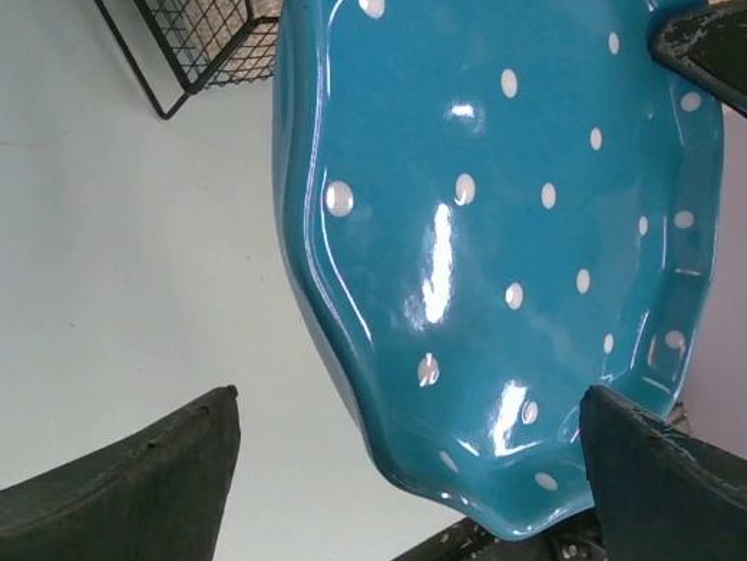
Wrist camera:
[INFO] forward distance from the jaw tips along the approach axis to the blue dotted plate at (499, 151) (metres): 0.058
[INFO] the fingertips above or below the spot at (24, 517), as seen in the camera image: above
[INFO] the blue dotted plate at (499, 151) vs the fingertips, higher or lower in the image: higher
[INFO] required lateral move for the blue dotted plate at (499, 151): right
